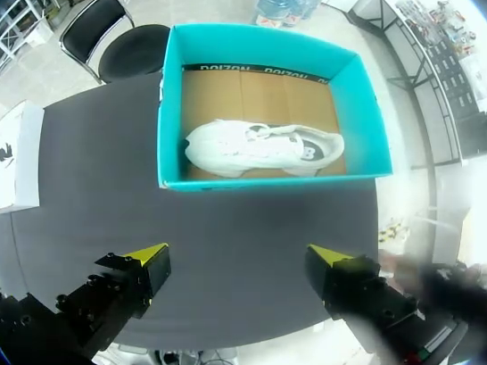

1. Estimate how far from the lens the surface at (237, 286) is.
roughly 37.0 cm
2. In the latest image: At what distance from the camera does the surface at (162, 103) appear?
roughly 21.4 cm
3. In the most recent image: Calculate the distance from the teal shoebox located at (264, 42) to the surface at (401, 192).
roughly 205.9 cm
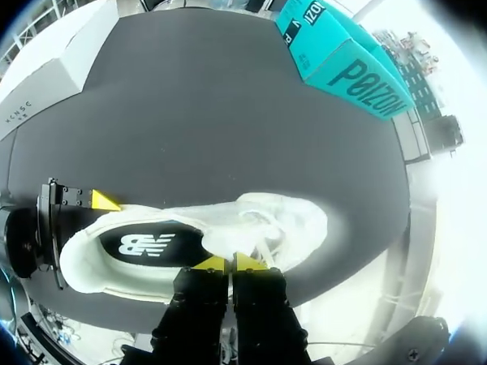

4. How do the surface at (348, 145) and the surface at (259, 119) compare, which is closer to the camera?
the surface at (259, 119)
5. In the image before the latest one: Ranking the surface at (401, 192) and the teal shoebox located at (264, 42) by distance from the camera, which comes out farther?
the surface at (401, 192)
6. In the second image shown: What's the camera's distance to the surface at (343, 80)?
roughly 27.3 cm
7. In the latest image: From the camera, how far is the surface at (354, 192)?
roughly 30.5 cm
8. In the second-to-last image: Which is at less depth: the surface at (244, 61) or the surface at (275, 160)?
the surface at (275, 160)
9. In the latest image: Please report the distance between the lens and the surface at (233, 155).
roughly 23.3 cm
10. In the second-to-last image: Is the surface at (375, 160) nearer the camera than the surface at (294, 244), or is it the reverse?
the surface at (375, 160)
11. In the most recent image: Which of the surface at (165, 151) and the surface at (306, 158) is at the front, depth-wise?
the surface at (165, 151)
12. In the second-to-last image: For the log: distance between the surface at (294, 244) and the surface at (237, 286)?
roughly 15.7 cm
